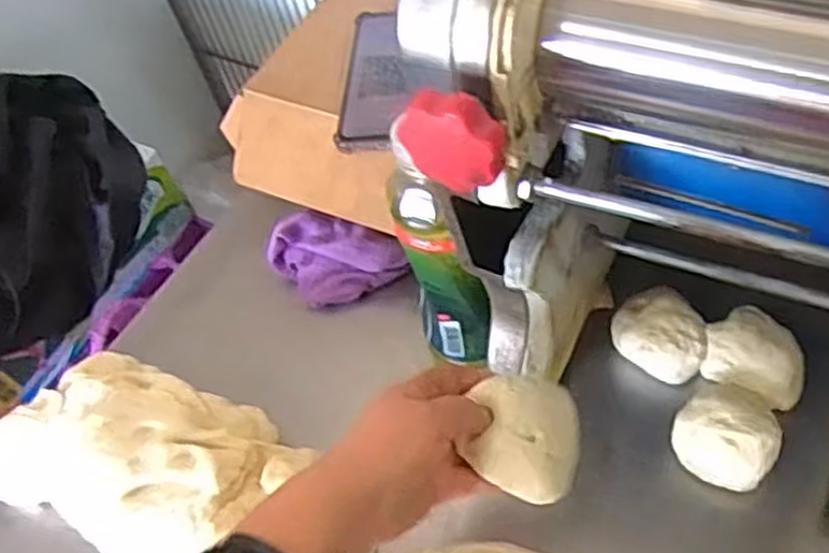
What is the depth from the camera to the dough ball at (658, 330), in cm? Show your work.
Edges: (664, 286), (664, 383)
Actual span across the line of sight ≈ 7.2 cm
Apparent span = 383 − 286 = 97 px
Focal length ≈ 820 px
Distance = focal length × actual span ÷ apparent span = 820 × 7.2 ÷ 97 = 60.9 cm
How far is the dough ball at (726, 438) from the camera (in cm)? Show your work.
Edges: (670, 438), (783, 438)
Actual span across the line of sight ≈ 7.7 cm
Apparent span = 783 − 670 = 113 px
Distance = focal length × actual span ÷ apparent span = 820 × 7.7 ÷ 113 = 55.9 cm
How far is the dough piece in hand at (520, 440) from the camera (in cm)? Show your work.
Edges: (528, 377), (529, 504)
Actual span across the line of sight ≈ 7.6 cm
Apparent span = √((529 − 528)² + (504 − 377)²) = 127 px
Distance = focal length × actual span ÷ apparent span = 820 × 7.6 ÷ 127 = 49.1 cm
